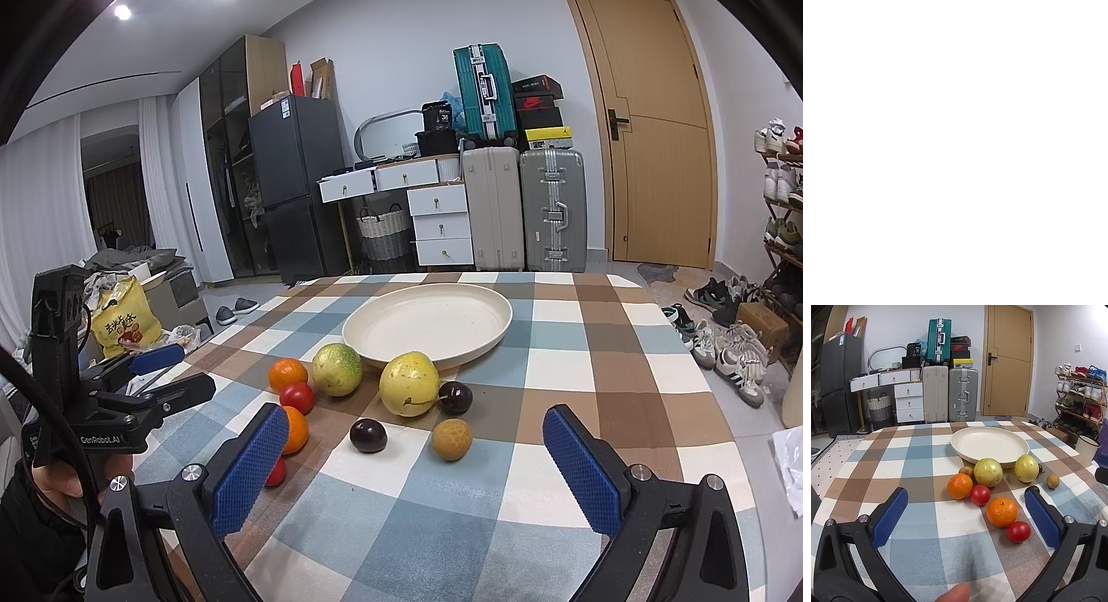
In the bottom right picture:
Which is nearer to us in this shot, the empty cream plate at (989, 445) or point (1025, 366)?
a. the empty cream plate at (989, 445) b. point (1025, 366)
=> a.
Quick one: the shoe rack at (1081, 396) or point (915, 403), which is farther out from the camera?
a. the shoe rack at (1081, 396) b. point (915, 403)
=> b.
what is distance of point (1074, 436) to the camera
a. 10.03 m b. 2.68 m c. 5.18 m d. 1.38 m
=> d.
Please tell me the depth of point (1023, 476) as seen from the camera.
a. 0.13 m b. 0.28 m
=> b.
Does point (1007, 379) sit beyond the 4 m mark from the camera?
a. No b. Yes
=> a.
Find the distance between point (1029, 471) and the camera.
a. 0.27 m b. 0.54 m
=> a.
